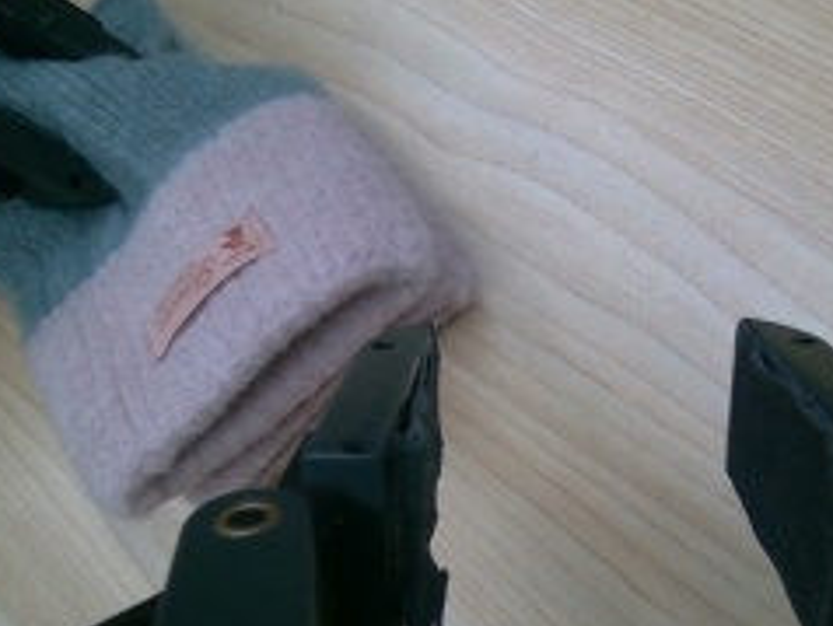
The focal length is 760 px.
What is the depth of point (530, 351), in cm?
17.1
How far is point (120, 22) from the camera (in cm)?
20.0
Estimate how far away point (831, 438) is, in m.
0.074
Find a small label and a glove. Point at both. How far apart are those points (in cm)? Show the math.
Small label: at (243, 243), depth ≈ 14.4 cm
Glove: at (201, 295), depth ≈ 14.2 cm
Gap across the image ≈ 1.2 cm
Depth gap = 14.4 - 14.2 = 0.2 cm
Distance = sqrt(gap across the image^2 + depth gap^2) = sqrt(1.2^2 + 0.2^2) = 1.2 cm
